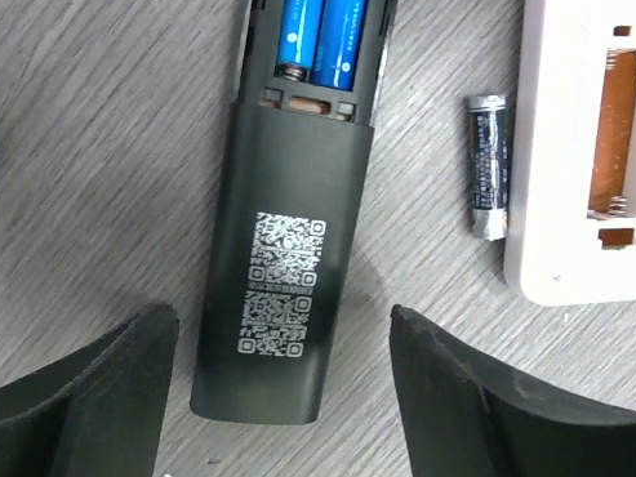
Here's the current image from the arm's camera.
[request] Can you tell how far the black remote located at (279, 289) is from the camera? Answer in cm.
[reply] ~14.0cm
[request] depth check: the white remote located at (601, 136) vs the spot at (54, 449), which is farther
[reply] the white remote located at (601, 136)
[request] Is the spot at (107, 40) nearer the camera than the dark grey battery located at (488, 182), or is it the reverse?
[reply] the spot at (107, 40)
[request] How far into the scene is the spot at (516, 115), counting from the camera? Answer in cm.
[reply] ~15.1cm
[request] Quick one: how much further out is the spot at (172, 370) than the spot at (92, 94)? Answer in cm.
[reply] ~2.1cm
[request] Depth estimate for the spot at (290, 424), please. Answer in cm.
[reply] ~15.2cm
